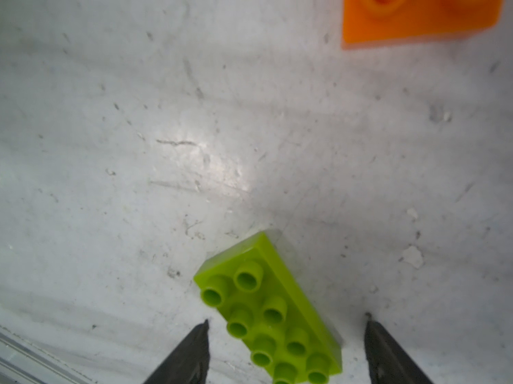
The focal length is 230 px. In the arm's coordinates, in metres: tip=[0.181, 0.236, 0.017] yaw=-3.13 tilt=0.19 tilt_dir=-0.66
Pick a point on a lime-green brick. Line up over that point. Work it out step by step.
Lime-green brick: pixel (244, 280)
Going straight down, the gripper lands at: (291, 337)
Offset right in the image ≈ -0.016 m
Offset up in the image ≈ 0.029 m
Image right, in the arm's axes = (cos(yaw), sin(yaw)) = (cos(-3.13), sin(-3.13)) = (-1.000, -0.012)
Image up, in the arm's axes = (-sin(yaw), cos(yaw)) = (0.012, -1.000)
Move = offset right × image right + offset up × image up = -0.016 × (-1.000, -0.012) + 0.029 × (0.012, -1.000) = (0.016, -0.029) m
Goal = tip + move = (0.181, 0.236) + (0.016, -0.029) = (0.197, 0.207) m
Distance to move = √(0.016² + (-0.029)²) = 0.033 m
Lined up before the move (within 0.02 m)? 0.033 ≥ 0.02, so no
